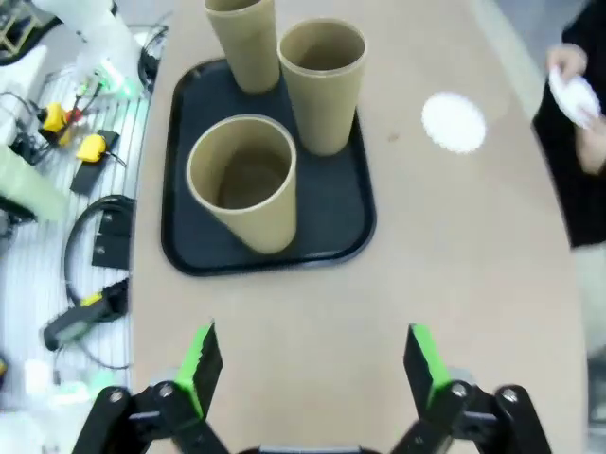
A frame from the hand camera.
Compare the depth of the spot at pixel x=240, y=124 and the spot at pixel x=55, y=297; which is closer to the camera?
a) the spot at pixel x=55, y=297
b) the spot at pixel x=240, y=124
b)
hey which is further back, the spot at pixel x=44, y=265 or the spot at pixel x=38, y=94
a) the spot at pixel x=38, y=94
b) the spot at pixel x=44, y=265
a)
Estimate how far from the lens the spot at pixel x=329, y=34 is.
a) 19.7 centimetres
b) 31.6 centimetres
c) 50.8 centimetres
b)
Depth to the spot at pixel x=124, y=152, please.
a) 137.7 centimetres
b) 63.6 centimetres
b)
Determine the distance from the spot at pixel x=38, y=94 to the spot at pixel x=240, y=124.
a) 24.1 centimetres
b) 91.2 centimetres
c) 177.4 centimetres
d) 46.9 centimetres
b)
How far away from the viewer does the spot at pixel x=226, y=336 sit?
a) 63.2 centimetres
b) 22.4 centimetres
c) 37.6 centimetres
c)
